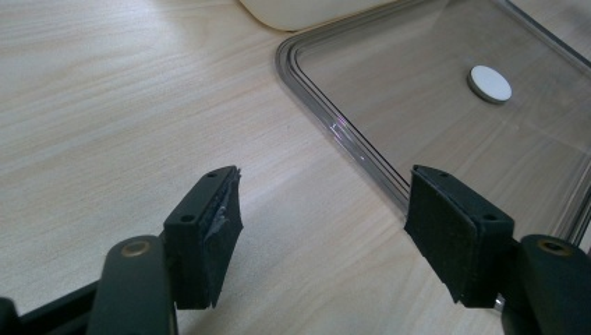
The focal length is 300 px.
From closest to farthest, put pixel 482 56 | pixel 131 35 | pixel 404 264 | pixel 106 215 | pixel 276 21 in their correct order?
1. pixel 106 215
2. pixel 404 264
3. pixel 131 35
4. pixel 276 21
5. pixel 482 56

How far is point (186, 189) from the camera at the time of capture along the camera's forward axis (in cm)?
13.7

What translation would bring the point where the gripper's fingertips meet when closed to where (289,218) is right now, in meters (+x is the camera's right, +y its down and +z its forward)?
(-0.013, 0.017, 0.030)

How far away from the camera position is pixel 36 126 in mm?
133

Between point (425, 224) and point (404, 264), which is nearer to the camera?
point (425, 224)

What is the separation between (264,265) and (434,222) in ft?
0.246

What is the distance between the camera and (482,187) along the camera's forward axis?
0.616 ft

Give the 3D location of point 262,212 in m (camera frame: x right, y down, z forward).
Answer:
(-0.015, 0.021, 0.141)

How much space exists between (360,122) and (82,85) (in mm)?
150

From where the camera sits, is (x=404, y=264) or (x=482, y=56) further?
(x=482, y=56)

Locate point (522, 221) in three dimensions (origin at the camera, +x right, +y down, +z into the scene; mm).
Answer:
(138, 33, 183)

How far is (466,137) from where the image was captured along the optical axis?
20.6cm

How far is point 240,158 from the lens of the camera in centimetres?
15.2

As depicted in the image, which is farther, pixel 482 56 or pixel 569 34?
pixel 569 34

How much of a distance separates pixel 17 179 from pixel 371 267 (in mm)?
156

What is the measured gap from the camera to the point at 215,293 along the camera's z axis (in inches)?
2.98

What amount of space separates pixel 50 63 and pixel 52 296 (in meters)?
0.112

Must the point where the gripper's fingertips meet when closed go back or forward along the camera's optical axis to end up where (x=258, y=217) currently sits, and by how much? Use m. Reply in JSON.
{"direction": "forward", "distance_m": 0.027}

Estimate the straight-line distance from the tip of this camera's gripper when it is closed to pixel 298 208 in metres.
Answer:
0.037

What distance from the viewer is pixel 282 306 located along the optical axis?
0.409 ft

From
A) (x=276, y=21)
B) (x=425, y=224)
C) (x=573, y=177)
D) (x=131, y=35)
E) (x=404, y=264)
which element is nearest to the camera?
(x=425, y=224)

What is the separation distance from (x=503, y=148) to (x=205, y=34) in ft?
0.708

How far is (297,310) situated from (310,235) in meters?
0.033

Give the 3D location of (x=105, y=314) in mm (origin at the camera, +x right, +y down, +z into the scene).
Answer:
(-32, 25, 51)

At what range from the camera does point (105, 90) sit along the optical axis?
150 mm

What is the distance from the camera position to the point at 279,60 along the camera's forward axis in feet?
0.633

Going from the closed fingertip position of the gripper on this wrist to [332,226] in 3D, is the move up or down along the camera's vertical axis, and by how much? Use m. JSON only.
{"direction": "down", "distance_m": 0.021}
